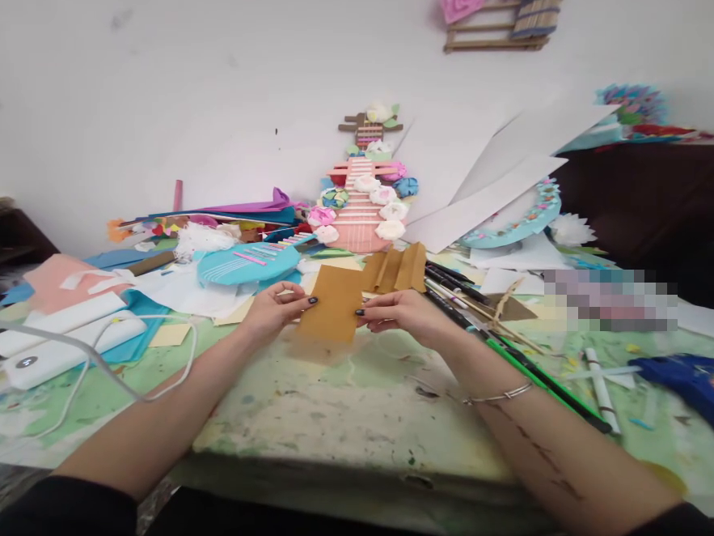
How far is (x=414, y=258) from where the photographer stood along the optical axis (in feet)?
1.930

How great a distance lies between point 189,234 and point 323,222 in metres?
0.339

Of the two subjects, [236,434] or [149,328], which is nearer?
[236,434]

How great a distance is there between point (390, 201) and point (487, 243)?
25.9 centimetres

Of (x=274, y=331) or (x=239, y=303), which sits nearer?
(x=274, y=331)

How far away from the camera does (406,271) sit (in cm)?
53.5

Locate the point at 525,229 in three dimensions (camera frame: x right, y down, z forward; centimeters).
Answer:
(34.7, -10.9, 58.5)

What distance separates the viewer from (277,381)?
31.2cm

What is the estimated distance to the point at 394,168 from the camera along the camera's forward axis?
704mm

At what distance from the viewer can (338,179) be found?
714 mm

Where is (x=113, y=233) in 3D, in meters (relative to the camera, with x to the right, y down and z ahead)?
(-0.779, -0.145, 0.714)

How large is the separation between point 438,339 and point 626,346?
0.976ft

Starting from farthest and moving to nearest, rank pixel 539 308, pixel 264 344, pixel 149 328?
pixel 539 308 > pixel 149 328 > pixel 264 344

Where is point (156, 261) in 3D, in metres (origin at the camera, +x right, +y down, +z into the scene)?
(-0.493, -0.020, 0.562)

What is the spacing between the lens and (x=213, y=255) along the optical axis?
551 mm

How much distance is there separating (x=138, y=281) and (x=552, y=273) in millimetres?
802

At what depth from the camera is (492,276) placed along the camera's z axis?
54.8 centimetres

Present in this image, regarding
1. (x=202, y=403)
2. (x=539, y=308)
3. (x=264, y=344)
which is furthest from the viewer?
(x=539, y=308)

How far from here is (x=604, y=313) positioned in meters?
0.472

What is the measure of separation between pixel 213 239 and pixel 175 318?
0.270 m

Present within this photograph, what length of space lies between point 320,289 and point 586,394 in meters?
0.343

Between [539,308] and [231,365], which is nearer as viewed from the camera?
[231,365]

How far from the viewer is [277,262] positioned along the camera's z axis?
0.503 meters
